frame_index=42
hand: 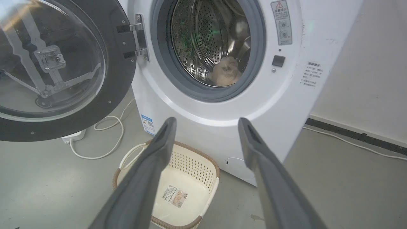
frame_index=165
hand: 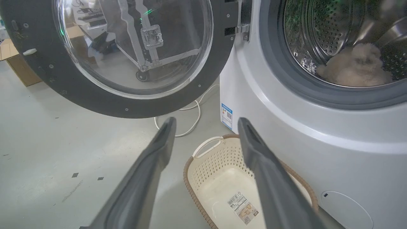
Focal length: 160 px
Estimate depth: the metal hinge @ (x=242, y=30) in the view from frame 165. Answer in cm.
41.1 cm
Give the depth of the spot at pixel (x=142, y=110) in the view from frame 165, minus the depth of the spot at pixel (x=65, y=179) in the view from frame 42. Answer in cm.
-20.6 cm
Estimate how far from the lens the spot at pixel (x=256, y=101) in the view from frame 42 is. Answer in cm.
41.3 cm
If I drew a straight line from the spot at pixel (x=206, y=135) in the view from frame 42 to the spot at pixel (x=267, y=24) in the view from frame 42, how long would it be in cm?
38.0 cm
